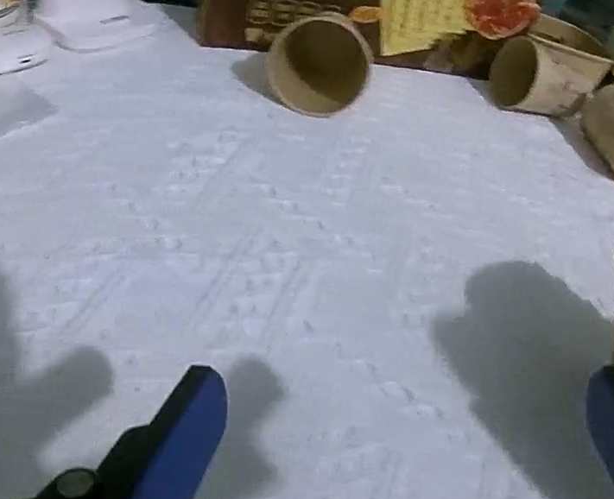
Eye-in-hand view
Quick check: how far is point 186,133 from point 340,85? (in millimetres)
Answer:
131 mm
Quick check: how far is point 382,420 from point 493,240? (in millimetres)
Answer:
161 mm
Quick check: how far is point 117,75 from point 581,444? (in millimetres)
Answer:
387 mm
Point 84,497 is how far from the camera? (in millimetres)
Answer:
75 mm
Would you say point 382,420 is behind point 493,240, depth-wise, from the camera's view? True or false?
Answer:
false
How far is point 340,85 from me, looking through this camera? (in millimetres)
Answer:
396 mm
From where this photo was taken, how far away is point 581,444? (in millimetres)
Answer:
224 mm
